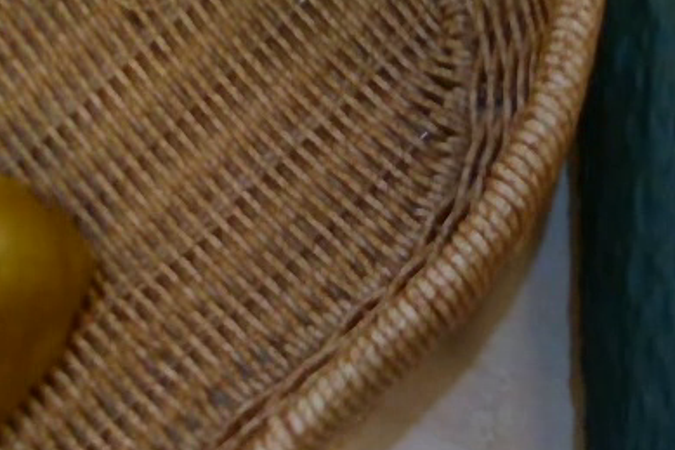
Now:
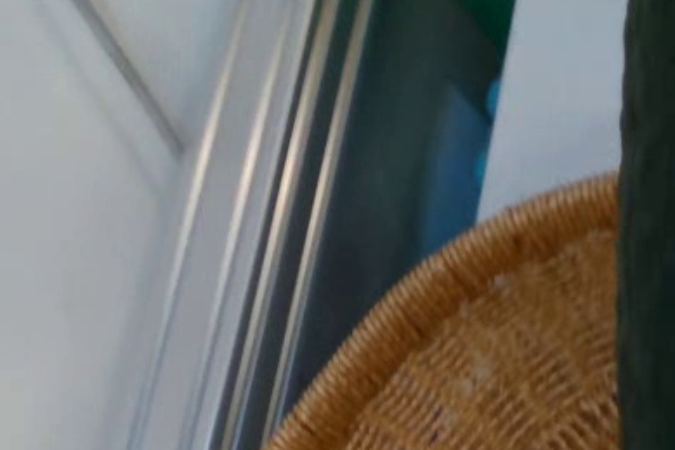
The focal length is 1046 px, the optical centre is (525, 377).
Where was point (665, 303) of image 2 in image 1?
moved
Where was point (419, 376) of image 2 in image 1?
out of view
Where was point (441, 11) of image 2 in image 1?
out of view
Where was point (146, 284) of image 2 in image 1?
out of view
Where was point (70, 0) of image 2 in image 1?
out of view
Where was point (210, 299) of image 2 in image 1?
out of view
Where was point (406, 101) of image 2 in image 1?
out of view
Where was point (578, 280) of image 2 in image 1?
out of view
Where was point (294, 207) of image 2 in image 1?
out of view
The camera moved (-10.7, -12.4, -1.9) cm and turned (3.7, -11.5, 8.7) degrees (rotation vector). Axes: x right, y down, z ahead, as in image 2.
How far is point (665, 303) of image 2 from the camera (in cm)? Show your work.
Match in image 1: it moved, so can't triangulate
Depth by eye: about 14.8 cm
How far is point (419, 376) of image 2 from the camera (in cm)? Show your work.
Match in image 1: out of view, so can't triangulate
Depth by eye: about 36.3 cm
